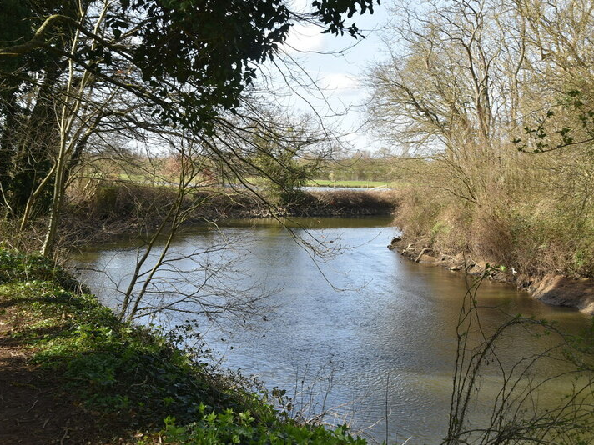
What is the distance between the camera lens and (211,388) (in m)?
5.58

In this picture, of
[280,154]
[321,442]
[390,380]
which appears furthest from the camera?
[390,380]

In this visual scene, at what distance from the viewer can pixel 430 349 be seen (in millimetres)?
10993

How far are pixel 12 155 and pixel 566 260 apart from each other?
14.8 m

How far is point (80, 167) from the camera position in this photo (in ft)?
38.3

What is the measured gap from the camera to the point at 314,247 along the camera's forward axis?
21.7ft

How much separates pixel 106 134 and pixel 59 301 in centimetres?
486

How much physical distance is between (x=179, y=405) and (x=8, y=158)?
10.5 metres

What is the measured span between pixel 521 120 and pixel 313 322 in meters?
9.80

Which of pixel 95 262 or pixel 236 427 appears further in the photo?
pixel 95 262

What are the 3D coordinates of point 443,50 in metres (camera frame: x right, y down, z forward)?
(6.04, -7.11, 22.86)

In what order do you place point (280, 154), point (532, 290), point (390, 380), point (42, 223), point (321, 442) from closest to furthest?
point (321, 442)
point (280, 154)
point (390, 380)
point (42, 223)
point (532, 290)

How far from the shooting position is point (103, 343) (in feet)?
17.4

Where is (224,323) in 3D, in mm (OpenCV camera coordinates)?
(-1465, 2033, 11008)

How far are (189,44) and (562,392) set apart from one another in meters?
7.91

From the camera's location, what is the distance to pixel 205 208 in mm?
10642

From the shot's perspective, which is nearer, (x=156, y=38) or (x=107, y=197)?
(x=156, y=38)

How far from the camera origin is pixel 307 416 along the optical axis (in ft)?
23.7

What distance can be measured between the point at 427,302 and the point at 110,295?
822cm

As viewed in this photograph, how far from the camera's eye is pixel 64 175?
1141 centimetres

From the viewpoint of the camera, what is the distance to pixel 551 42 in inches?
585

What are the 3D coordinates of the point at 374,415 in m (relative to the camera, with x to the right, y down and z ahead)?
(1.09, 2.72, 7.78)

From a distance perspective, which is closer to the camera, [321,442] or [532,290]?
[321,442]
